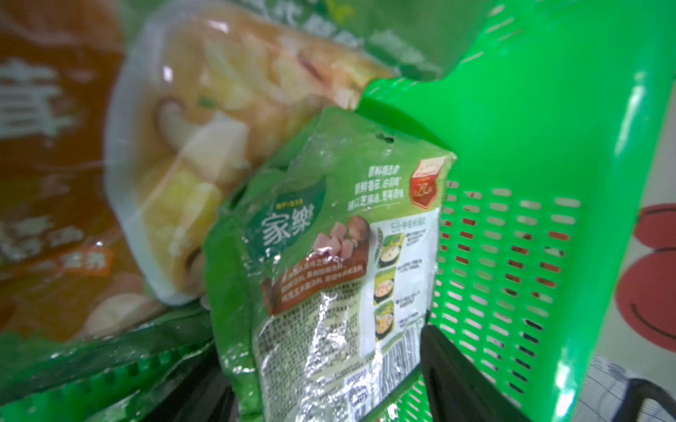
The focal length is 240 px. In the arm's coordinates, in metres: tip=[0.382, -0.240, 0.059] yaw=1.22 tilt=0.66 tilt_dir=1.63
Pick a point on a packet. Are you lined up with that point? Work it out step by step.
Packet: pixel (320, 245)
Going straight down, the gripper lands at: (333, 339)
Gap right in the image ≈ -0.007 m
Gap up in the image ≈ 0.040 m
Image right, in the arm's axes = (cos(yaw), sin(yaw)) = (cos(1.22), sin(1.22)) = (0.344, 0.939)
Image up, in the arm's axes = (-sin(yaw), cos(yaw)) = (-0.939, 0.344)
Move = gap right × image right + gap up × image up = -0.007 × (0.344, 0.939) + 0.040 × (-0.939, 0.344) = (-0.040, 0.007) m
Goal = tip + move = (0.382, -0.240) + (-0.040, 0.007) = (0.342, -0.233) m
Length of the move = √((-0.040)² + 0.007²) = 0.041 m
Lined up (within 0.02 m)? 0.041 ≥ 0.02, so no
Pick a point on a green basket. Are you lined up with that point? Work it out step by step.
Green basket: pixel (545, 110)
Going straight down, the gripper lands at: (333, 339)
Gap right in the image ≈ 0.073 m
Gap up in the image ≈ 0.083 m
Image right, in the arm's axes = (cos(yaw), sin(yaw)) = (cos(1.22), sin(1.22)) = (0.344, 0.939)
Image up, in the arm's axes = (-sin(yaw), cos(yaw)) = (-0.939, 0.344)
Move = gap right × image right + gap up × image up = 0.073 × (0.344, 0.939) + 0.083 × (-0.939, 0.344) = (-0.053, 0.097) m
Goal = tip + move = (0.382, -0.240) + (-0.053, 0.097) = (0.329, -0.143) m
Length of the move = √((-0.053)² + 0.097²) = 0.111 m
Lined up (within 0.02 m)? 0.111 ≥ 0.02, so no
